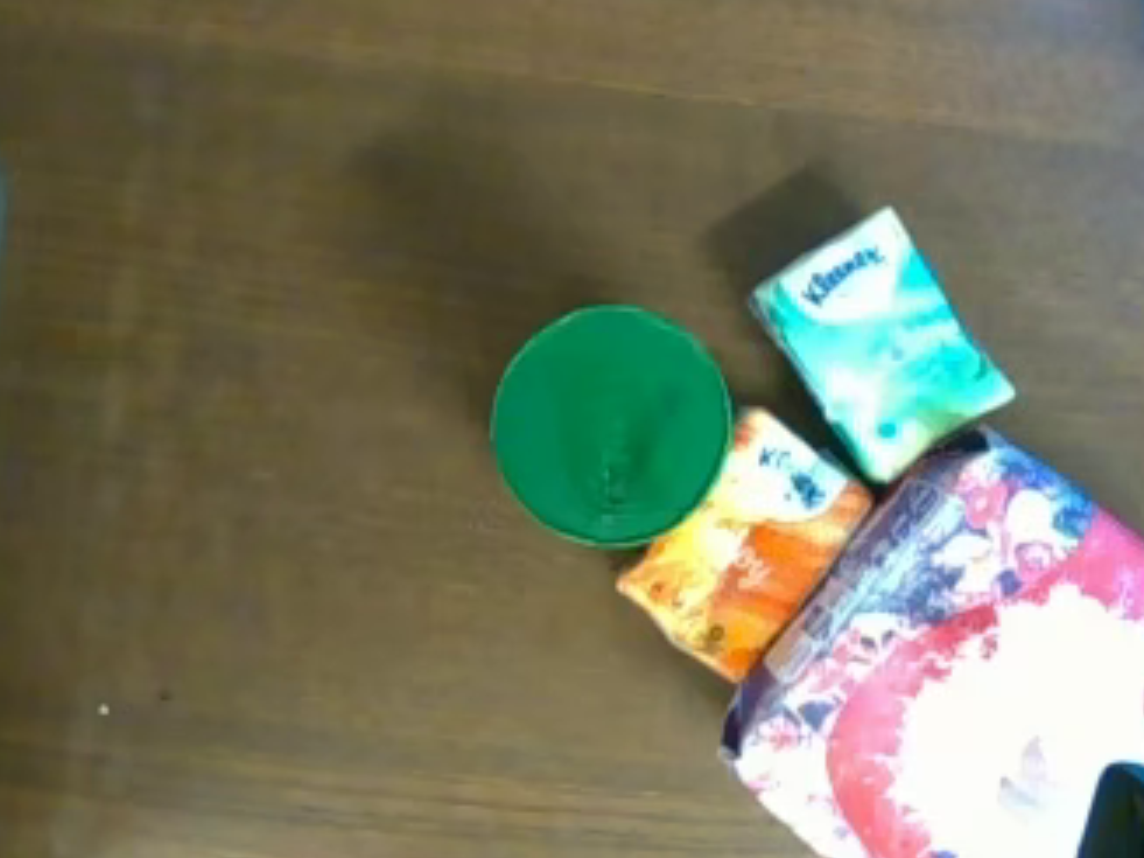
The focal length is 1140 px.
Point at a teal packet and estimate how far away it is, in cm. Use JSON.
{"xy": [855, 309], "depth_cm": 36.1}
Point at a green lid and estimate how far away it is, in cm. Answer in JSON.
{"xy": [613, 418], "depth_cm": 30.9}
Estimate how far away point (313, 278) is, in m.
0.40
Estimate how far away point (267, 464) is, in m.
0.40
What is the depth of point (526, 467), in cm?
31.0
